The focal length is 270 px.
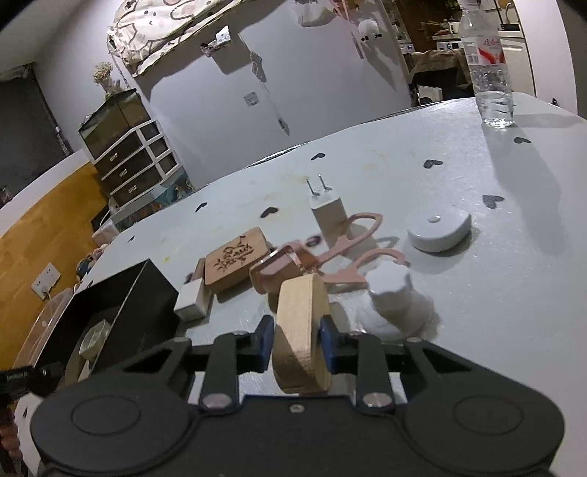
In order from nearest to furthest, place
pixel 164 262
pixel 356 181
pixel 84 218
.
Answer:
pixel 356 181 → pixel 164 262 → pixel 84 218

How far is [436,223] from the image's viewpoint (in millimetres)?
207

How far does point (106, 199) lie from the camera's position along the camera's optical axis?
129.6 centimetres

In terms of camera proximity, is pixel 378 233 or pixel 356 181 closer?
pixel 378 233

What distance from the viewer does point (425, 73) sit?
84.0 cm

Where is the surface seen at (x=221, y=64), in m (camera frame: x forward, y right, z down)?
(0.934, -0.337, -0.819)

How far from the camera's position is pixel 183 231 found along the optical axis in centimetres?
47.6

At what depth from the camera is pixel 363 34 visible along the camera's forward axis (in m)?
0.802

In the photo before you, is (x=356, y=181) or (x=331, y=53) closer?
(x=356, y=181)

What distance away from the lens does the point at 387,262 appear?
172 mm

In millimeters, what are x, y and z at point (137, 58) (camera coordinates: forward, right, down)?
(837, -739, -894)

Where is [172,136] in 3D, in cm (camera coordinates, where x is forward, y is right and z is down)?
(115.2, -62.4, -58.2)

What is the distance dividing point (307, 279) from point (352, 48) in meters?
1.122

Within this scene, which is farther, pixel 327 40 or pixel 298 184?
pixel 327 40

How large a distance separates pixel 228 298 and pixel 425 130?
0.408 m

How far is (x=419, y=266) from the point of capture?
203 millimetres

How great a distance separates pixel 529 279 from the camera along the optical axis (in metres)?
0.144

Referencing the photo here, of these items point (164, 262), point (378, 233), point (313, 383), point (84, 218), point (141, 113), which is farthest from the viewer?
point (84, 218)

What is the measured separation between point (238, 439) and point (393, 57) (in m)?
1.262

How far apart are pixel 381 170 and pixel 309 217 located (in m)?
0.123

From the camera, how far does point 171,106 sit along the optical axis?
3.461ft

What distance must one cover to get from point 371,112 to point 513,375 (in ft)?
3.839

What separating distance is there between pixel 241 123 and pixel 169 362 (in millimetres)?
1237
